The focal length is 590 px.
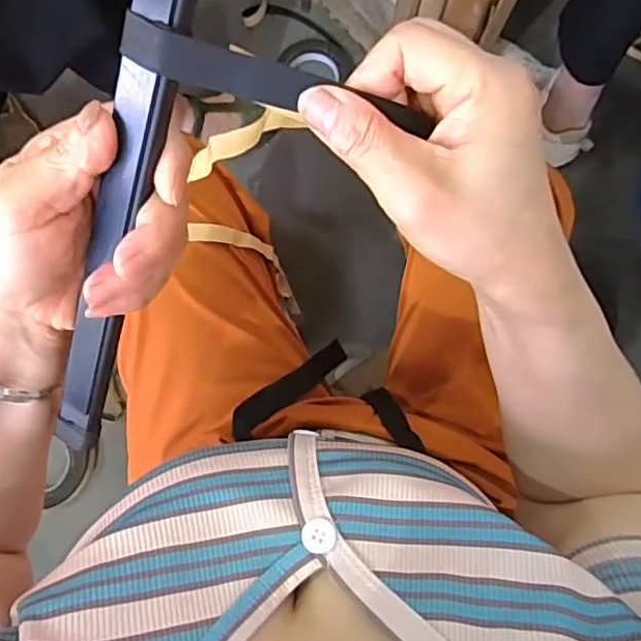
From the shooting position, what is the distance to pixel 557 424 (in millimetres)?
287

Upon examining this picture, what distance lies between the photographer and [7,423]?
0.967 ft

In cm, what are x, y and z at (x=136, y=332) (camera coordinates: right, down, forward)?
(-15.7, 1.1, 50.3)

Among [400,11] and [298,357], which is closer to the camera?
[298,357]

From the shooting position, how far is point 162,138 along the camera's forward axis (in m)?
0.228

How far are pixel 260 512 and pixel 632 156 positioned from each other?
37.06 inches

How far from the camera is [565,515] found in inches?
12.37

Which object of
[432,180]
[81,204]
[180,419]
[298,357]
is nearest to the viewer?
[432,180]

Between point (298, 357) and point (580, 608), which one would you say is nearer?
point (580, 608)

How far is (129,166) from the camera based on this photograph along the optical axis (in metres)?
0.230

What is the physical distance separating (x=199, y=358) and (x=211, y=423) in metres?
0.056

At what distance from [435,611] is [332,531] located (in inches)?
2.08

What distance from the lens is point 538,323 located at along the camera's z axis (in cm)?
24.6

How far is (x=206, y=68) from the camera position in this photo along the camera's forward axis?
0.699 feet

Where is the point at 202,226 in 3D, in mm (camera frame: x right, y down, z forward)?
(-101, -80, 508)

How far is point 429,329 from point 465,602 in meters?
0.301

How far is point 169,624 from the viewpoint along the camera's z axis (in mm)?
231

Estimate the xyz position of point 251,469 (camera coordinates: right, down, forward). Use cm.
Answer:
(-3.4, 7.2, 28.1)

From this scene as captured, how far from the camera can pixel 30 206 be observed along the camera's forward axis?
0.728 ft

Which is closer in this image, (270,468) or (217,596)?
(217,596)

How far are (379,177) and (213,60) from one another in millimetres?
71

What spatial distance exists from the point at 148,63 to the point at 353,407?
0.335 meters

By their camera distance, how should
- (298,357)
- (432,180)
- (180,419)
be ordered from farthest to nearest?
(298,357) → (180,419) → (432,180)
